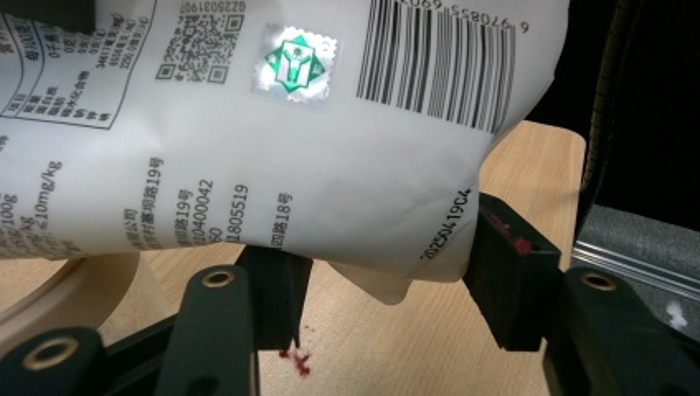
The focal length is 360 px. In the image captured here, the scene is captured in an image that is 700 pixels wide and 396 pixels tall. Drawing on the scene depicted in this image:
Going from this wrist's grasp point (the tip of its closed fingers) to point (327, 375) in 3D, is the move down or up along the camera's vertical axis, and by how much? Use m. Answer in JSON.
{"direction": "down", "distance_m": 0.074}

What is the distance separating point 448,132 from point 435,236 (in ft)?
0.073

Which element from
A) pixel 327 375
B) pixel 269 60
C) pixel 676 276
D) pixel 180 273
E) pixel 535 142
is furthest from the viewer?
pixel 676 276

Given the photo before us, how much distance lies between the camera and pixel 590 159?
25.5 centimetres

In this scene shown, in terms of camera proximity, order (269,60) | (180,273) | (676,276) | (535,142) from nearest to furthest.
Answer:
(269,60)
(180,273)
(535,142)
(676,276)

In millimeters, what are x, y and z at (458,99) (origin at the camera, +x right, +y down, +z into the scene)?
(21, -19, 70)

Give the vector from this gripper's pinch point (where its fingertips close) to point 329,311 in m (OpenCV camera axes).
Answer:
(-0.021, 0.053, 0.077)

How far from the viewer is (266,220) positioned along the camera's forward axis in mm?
67

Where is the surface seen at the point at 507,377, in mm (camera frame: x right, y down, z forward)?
(72, 82, 163)

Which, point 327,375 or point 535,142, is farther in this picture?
point 535,142

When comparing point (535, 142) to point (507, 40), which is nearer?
point (507, 40)

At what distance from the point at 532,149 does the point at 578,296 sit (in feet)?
0.999

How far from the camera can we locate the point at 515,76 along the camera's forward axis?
72mm

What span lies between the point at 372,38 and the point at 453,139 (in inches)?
0.98

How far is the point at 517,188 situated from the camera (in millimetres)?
280

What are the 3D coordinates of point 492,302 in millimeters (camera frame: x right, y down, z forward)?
(31, 23, 78)

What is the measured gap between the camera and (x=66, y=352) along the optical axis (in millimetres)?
49

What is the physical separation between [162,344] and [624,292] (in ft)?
0.270

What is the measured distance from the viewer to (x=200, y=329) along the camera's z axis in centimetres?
5.2

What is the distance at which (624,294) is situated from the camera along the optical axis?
0.061 metres

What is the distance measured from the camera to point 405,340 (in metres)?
0.177

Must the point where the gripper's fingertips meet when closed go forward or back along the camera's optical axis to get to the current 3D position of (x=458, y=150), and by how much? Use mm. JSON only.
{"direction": "back", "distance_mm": 42}

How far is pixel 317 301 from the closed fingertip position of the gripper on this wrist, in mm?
99

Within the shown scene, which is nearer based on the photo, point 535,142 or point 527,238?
point 527,238

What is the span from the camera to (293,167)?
0.243 feet

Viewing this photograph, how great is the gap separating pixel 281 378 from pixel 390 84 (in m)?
0.145
